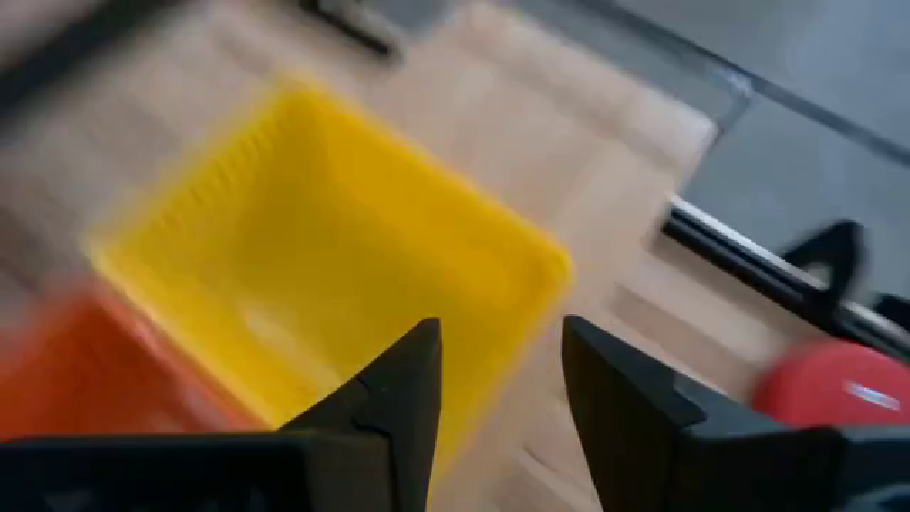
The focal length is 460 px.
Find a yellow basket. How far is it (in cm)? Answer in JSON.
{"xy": [317, 241], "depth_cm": 25.0}
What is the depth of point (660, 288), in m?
0.409
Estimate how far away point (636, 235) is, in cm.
26.1
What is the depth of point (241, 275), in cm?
23.1
